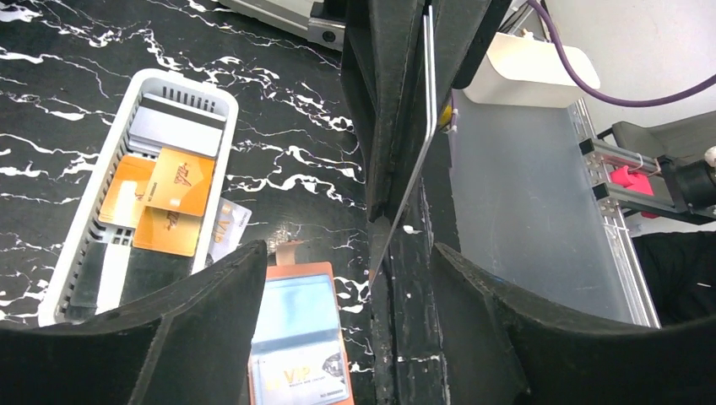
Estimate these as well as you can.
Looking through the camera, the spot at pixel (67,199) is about 34 cm away.
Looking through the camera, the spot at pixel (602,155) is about 79 cm away.
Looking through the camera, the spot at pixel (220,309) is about 9 cm away.
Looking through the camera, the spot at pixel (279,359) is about 36 cm away.
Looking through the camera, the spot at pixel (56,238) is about 33 cm away.
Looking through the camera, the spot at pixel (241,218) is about 41 cm away.
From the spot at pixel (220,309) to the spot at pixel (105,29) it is 47 cm.
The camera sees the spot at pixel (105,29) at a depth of 42 cm.
